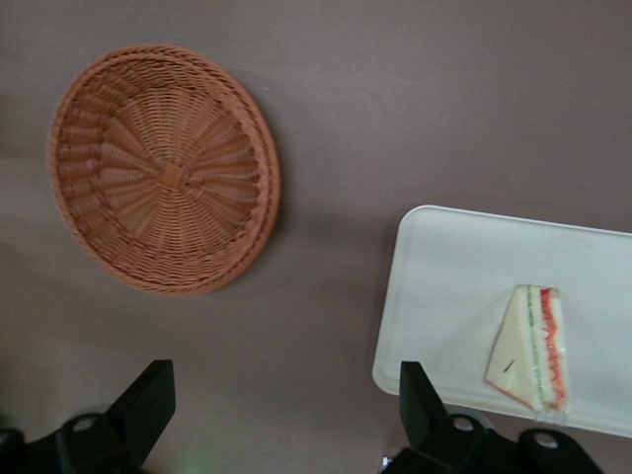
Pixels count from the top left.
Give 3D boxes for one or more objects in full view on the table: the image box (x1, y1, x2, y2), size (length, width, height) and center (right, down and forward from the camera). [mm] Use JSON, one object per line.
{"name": "brown wicker basket", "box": [48, 45, 280, 295], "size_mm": [281, 279, 60], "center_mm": [-180, -74, 477]}

